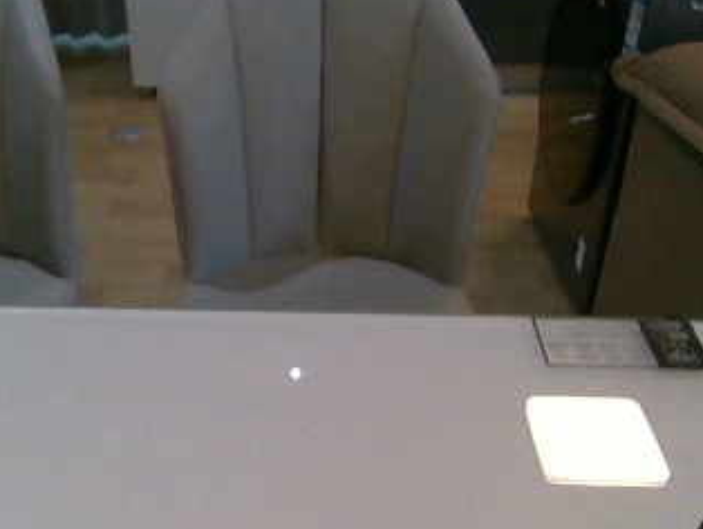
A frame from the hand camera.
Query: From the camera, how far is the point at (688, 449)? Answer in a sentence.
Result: The z-distance from the camera to the point at (688, 449) is 0.685m.
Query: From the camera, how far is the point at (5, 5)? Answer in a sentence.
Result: The z-distance from the camera to the point at (5, 5) is 1.126m.
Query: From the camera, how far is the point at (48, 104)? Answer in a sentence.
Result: The z-distance from the camera to the point at (48, 104) is 1.157m.
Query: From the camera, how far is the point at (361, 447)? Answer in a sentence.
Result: The z-distance from the camera to the point at (361, 447) is 0.662m.
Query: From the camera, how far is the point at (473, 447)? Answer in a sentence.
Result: The z-distance from the camera to the point at (473, 447) is 0.671m.
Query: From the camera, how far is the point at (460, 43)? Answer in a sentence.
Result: The z-distance from the camera to the point at (460, 43) is 1.129m.
